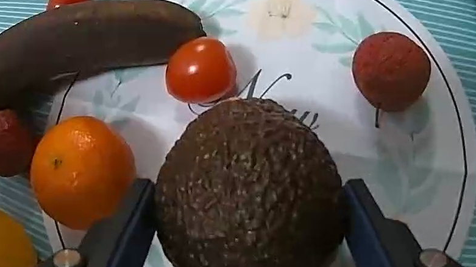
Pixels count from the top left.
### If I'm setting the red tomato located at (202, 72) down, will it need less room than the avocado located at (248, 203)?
yes

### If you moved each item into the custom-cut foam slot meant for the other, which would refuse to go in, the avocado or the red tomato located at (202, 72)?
the avocado

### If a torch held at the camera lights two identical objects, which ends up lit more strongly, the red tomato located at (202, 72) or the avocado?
the avocado

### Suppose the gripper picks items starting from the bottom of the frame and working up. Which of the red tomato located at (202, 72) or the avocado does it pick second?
the red tomato

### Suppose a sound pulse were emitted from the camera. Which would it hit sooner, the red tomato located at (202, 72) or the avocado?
the avocado

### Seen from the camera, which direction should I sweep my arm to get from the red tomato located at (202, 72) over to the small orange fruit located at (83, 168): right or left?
left

